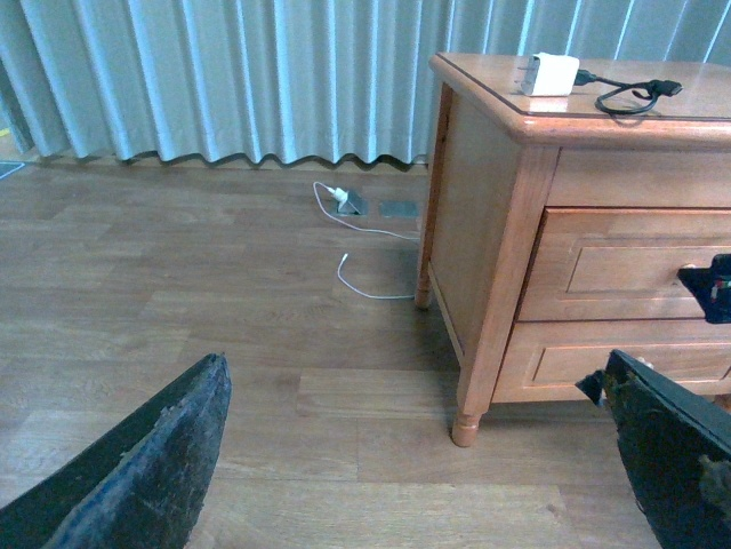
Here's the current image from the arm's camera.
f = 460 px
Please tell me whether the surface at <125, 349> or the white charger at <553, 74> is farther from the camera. Comparing the surface at <125, 349> with the white charger at <553, 74>, the object at greater depth is the surface at <125, 349>.
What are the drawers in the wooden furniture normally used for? Storing things.
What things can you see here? I can see a wooden desk with drawers, a white block and a black cord on top of it, a light blue curtain, white cables and a wood-look floor.
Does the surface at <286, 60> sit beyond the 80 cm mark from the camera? Yes.
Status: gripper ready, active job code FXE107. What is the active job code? The active job code is FXE107.
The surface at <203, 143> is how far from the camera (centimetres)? The camera is separated from the surface at <203, 143> by 163.8 cm.
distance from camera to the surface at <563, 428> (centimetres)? Looking through the camera, the surface at <563, 428> is about 74.6 cm away.
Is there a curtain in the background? Yes, there is.
